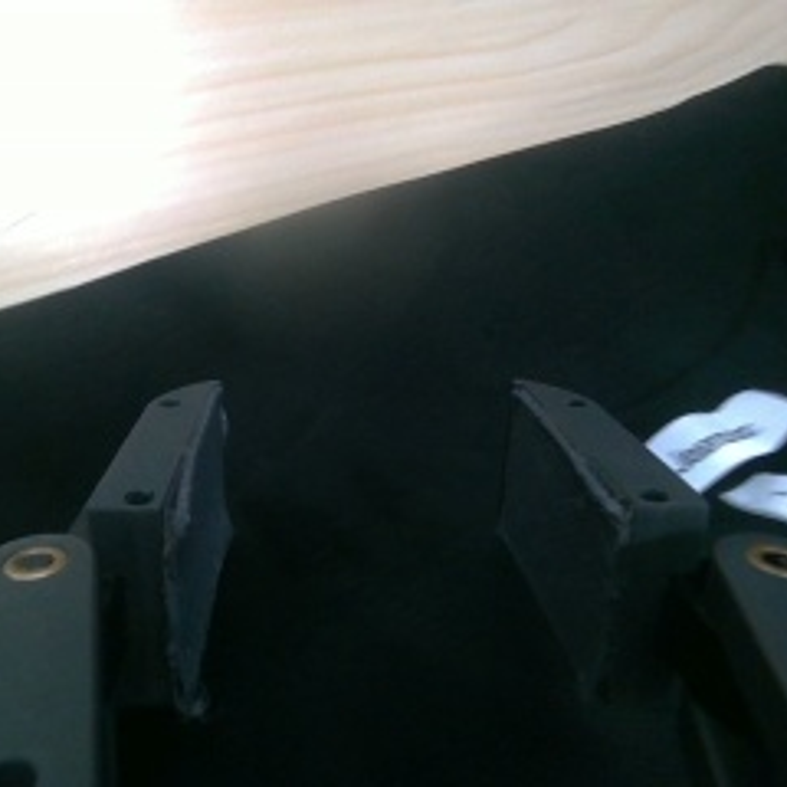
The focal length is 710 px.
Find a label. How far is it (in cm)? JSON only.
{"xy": [706, 444], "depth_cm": 16.7}
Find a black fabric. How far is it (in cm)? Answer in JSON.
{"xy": [644, 263], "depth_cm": 19.3}
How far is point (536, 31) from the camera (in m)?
0.269
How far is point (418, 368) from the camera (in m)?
0.157
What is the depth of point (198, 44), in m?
0.215
